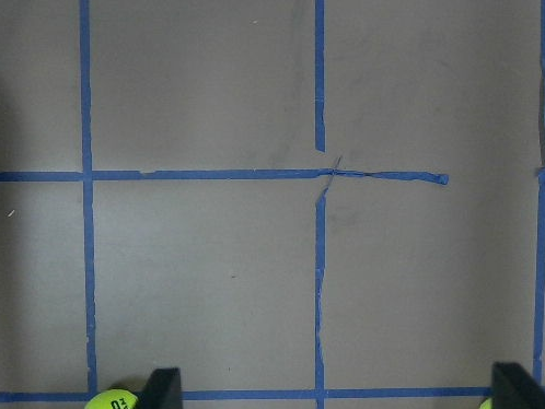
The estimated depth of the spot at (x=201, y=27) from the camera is 0.526 meters.
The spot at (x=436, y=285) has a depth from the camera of 0.541 meters.
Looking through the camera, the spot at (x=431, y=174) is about 0.533 meters away.
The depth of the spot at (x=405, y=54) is 0.524 meters.
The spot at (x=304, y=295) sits 0.545 meters from the camera.
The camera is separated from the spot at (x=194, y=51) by 0.528 meters.
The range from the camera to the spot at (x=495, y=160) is 0.531 meters.
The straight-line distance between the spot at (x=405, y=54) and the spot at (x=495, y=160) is 0.148 meters.
